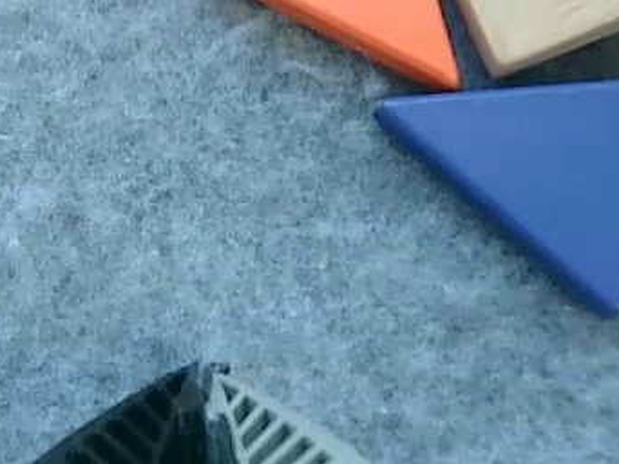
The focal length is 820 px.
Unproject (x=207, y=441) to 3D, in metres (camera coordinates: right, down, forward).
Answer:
(-0.015, 0.030, 0.117)

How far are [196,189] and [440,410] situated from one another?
5.4 cm

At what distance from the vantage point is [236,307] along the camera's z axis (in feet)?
0.446

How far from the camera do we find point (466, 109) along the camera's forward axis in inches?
5.02

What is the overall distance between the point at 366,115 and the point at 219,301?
0.039m

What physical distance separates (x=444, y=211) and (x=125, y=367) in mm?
59

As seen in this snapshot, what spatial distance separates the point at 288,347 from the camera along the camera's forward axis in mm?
135

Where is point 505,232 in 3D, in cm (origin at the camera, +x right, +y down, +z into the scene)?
(3.0, 0.0, 12.8)

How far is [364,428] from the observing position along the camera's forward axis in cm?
13.2

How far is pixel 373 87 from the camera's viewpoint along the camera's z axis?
5.42 inches

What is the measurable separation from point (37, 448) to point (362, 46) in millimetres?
86

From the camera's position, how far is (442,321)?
13.3cm

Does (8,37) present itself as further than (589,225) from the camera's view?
Yes

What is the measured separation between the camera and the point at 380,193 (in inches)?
5.35

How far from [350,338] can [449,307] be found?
1.7cm

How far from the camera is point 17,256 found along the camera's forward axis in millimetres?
140

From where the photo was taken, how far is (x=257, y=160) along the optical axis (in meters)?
0.138

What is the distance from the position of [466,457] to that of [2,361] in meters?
0.079

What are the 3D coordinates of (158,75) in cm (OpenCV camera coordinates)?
(-2.6, -2.7, 14.1)
